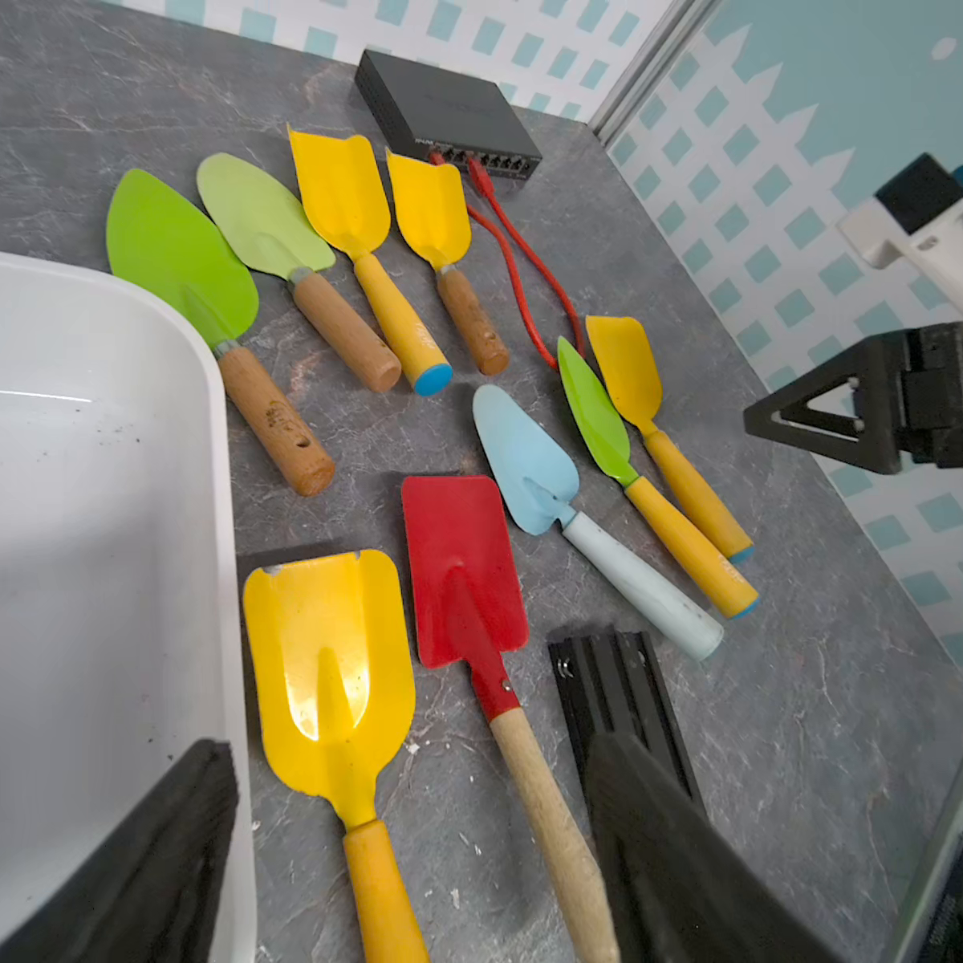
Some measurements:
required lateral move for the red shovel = right
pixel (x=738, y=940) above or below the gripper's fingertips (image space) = below
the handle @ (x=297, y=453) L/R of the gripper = left
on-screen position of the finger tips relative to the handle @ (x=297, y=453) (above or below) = below
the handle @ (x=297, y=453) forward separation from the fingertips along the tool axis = 6 in
